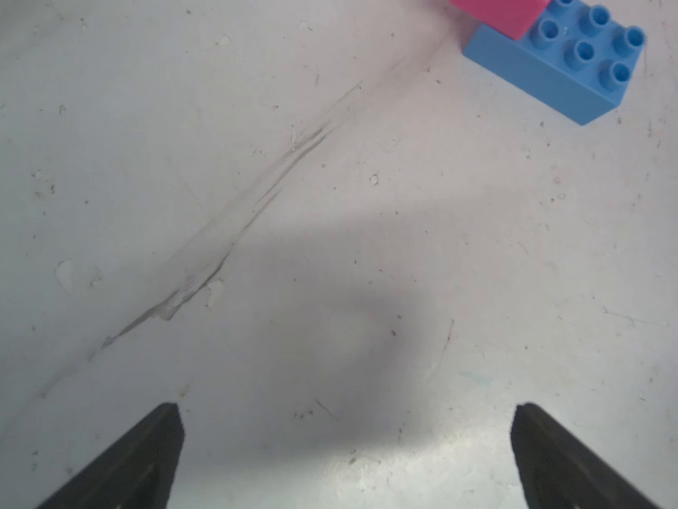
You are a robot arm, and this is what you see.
1. Does the blue brick at (555, 66) need to be pushed right or left to be horizontally centred in the photo?
A) left
B) right
A
2. Sideways direction to move the gripper toward the pink brick at (497, 3)?
A) left
B) right
B
3. Would the fingertips stop short of being level with the blue brick at (555, 66) if the gripper moved 5 centimetres the way it points?
A) No
B) Yes
B
4. Along the gripper's pointing axis, does a displacement of 5 centimetres bring the fingertips beyond the plane level with the pink brick at (497, 3)?
A) No
B) Yes
A
